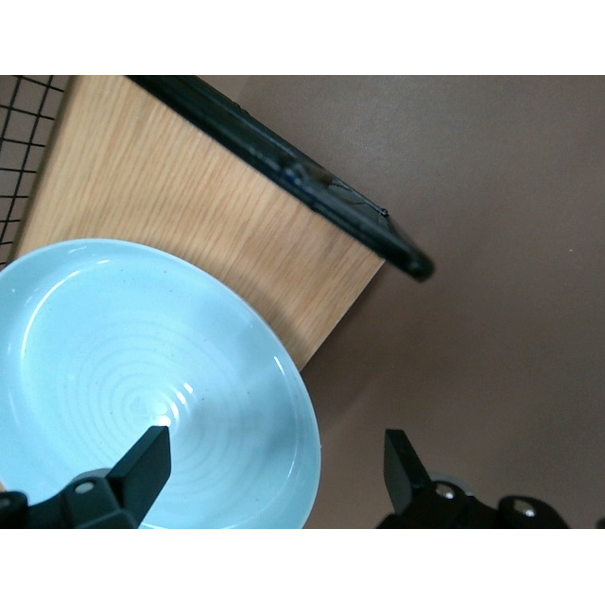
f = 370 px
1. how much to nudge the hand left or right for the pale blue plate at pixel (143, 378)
7.1 cm left
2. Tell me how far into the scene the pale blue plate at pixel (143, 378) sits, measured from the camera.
18.5 cm
